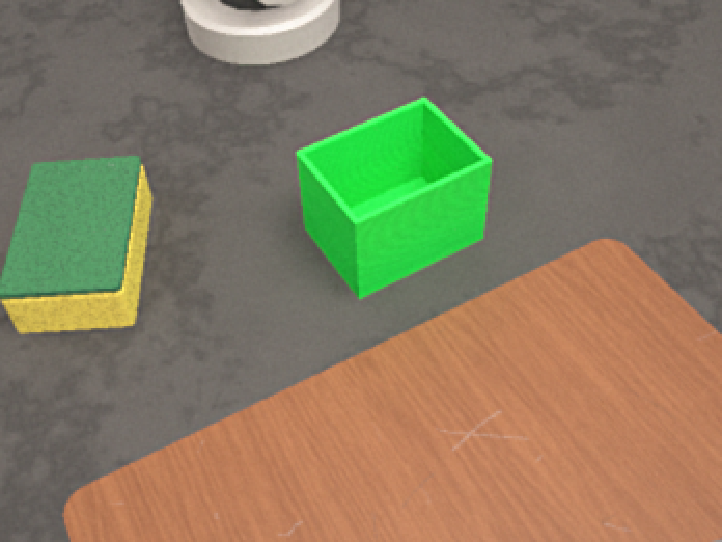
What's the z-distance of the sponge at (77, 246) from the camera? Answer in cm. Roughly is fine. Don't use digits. Fifty centimetres
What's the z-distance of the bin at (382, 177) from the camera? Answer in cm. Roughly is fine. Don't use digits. Fifty-six centimetres
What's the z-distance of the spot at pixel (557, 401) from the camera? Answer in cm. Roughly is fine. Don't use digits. Forty-seven centimetres
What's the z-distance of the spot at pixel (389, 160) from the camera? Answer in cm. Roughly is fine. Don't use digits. Fifty-five centimetres
